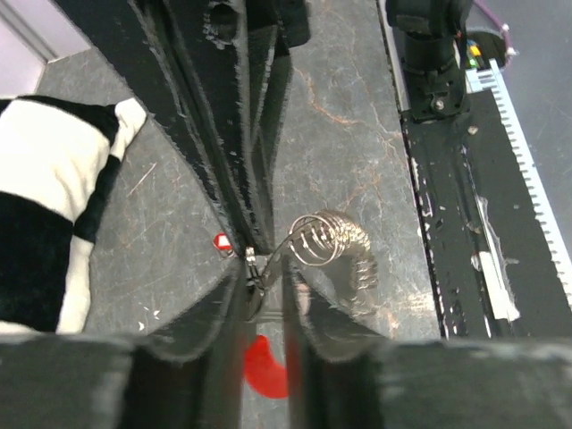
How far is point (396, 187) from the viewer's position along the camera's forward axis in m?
0.477

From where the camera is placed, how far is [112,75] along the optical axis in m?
0.743

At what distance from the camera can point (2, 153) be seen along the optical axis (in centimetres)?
46.5

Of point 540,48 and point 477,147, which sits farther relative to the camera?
point 540,48

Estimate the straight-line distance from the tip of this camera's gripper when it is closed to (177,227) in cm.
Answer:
41.1

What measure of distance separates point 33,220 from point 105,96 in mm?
348

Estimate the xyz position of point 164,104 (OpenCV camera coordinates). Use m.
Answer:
(-0.033, -0.030, 0.105)

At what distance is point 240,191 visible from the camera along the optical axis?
0.122 metres

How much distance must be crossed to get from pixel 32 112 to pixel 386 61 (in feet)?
1.654

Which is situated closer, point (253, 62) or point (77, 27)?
point (77, 27)

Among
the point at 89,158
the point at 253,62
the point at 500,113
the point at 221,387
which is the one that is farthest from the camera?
the point at 89,158

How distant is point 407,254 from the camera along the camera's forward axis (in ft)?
1.433

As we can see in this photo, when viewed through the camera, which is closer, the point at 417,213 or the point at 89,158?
the point at 417,213

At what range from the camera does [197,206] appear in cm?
54.3

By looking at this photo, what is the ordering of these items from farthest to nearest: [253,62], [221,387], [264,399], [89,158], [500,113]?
1. [89,158]
2. [500,113]
3. [264,399]
4. [253,62]
5. [221,387]

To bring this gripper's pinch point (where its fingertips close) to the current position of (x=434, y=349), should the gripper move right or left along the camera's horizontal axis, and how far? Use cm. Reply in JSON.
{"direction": "right", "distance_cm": 2.2}

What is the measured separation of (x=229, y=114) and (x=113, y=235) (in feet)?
1.686

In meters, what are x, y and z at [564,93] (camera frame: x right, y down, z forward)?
(0.333, -0.145, 0.474)

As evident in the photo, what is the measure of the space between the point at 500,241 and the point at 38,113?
0.595 m

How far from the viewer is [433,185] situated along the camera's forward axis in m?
0.465

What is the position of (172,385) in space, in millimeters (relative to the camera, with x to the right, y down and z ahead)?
(-14, 21, 46)

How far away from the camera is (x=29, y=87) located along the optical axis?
31.96 inches

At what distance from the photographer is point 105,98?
715 mm

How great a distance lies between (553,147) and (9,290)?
0.635 metres

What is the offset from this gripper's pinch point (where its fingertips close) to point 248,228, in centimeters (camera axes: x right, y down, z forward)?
(-0.4, -1.4, -1.8)

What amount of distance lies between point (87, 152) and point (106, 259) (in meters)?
0.157

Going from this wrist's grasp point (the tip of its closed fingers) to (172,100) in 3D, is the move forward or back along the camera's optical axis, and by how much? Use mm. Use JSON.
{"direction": "back", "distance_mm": 45}
